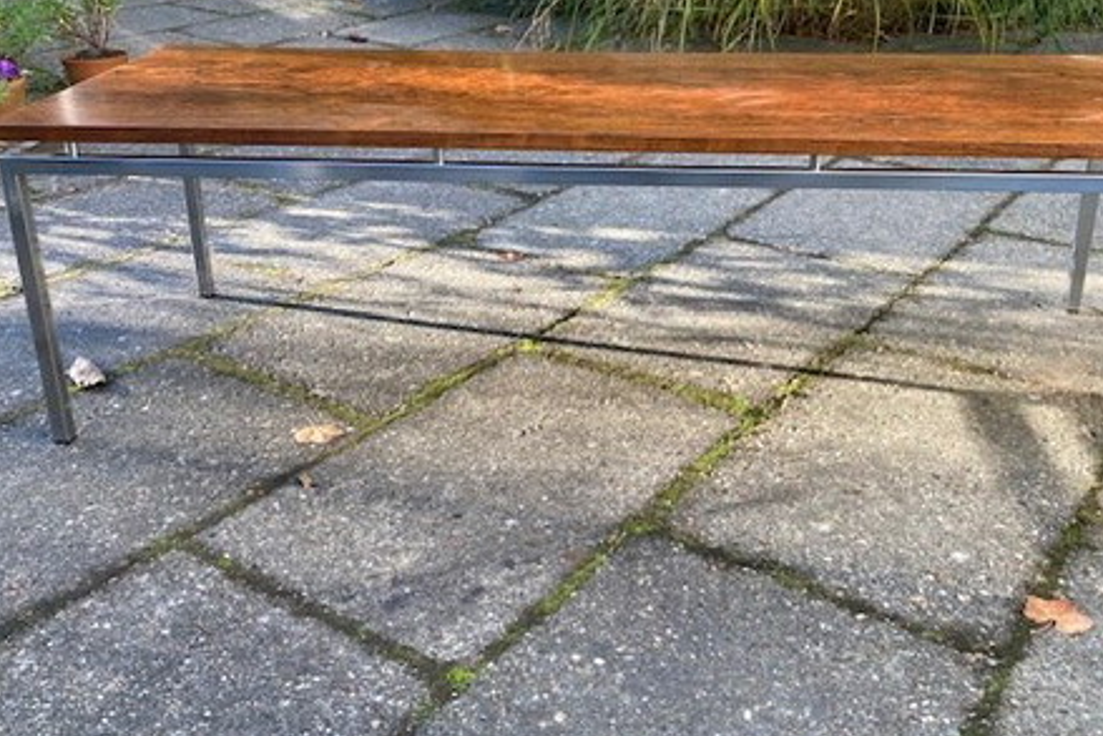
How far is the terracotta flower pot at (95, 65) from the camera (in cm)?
419.5
